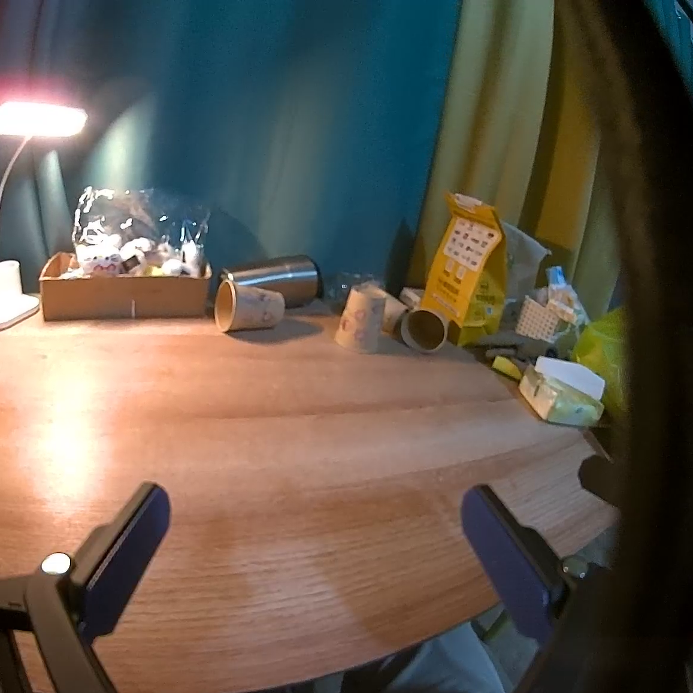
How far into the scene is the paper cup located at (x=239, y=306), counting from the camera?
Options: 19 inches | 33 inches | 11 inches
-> 19 inches
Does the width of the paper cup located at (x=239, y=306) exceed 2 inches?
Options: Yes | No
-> Yes
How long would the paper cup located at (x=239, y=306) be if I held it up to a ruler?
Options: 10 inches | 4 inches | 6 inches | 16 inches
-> 4 inches
